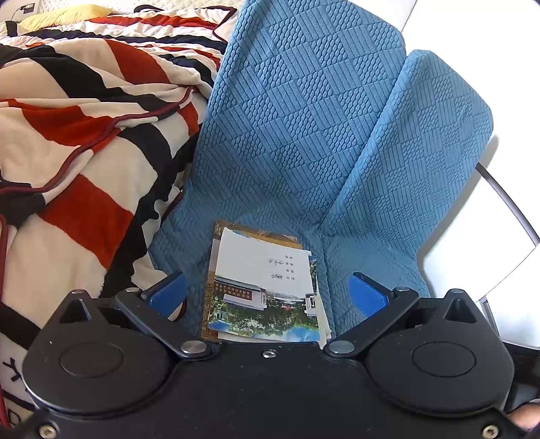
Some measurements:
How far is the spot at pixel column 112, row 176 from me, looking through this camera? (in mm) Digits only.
300
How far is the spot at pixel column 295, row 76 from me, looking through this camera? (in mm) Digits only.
458
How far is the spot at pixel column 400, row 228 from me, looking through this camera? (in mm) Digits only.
647
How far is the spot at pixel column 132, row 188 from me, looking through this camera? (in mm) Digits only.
317
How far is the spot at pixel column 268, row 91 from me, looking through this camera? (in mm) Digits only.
477
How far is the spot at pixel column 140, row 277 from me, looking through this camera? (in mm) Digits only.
323
